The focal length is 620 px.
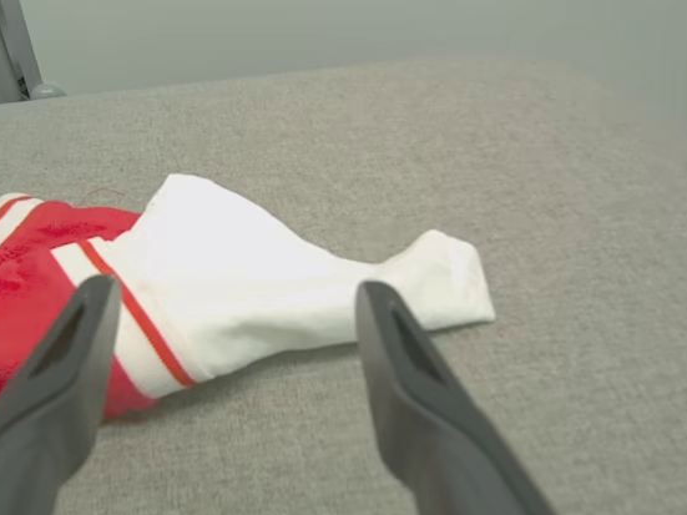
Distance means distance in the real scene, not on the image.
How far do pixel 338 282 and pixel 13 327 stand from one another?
0.321 feet

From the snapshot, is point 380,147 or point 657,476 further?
point 380,147

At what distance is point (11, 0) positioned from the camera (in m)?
0.542

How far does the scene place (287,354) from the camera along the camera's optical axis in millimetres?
190

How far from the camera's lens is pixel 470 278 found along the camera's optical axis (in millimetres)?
207

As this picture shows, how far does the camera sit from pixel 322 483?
16.0 centimetres

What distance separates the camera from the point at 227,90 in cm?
35.3

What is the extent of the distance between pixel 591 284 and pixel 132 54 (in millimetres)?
526

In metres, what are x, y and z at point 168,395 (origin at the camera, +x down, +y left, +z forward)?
(0.041, 0.052, 0.174)

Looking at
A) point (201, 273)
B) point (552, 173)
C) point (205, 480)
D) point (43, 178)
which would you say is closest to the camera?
point (205, 480)

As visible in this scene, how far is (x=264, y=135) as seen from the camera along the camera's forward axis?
0.972 feet

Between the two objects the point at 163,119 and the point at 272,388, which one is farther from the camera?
the point at 163,119

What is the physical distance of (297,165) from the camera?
0.902 feet

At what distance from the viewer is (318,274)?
0.639 ft

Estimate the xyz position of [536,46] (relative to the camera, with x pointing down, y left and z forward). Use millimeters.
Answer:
(-223, -200, 681)

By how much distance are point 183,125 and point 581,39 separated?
52.7cm

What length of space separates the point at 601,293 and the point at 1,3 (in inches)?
22.88

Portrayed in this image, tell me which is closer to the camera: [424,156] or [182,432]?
[182,432]

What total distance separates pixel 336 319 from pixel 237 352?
0.031 meters

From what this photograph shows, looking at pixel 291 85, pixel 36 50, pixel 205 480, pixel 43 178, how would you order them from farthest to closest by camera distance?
pixel 36 50 → pixel 291 85 → pixel 43 178 → pixel 205 480

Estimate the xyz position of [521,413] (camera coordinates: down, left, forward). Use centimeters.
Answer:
(4.5, -5.0, 18.4)

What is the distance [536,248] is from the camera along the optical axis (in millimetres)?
241

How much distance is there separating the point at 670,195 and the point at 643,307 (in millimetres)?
79
